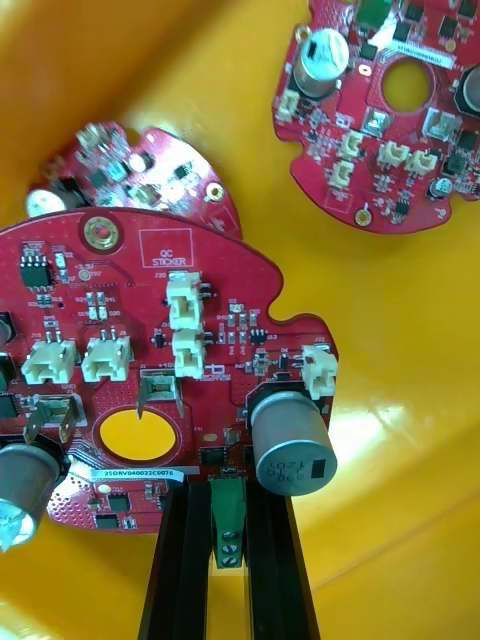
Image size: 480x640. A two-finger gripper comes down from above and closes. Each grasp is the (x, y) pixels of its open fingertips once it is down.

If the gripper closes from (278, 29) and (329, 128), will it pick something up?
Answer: Yes

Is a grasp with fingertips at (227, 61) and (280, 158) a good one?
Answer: No

